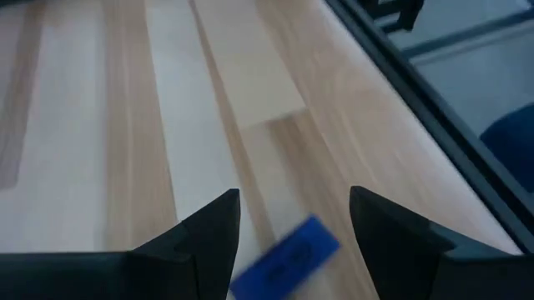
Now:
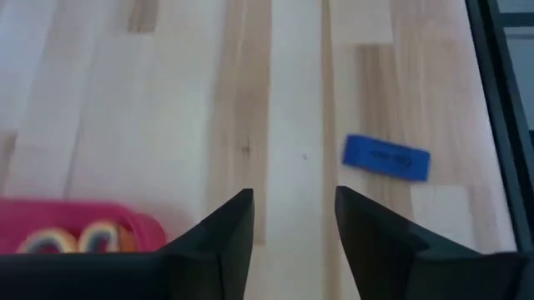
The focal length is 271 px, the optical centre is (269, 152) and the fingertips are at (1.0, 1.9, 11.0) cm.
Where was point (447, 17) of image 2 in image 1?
[352, 68]
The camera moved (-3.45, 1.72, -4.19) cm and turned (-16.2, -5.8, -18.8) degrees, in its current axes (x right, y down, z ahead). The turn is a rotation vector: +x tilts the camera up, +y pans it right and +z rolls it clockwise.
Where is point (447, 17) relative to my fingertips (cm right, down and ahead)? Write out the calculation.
Match in image 1: (352, 68)
Lens distortion: small, but the shift is too small to rely on once the turn is undone
Estimated depth ≈ 19.1 cm
Right of the camera ≈ 12.7 cm
Down from the camera ≈ -9.7 cm
Offset = (right, down, depth) - fingertips = (12.7, -9.7, 19.1) - (1.0, 1.9, 11.0) = (11.7, -11.6, 8.1) cm
Between the fingers? no
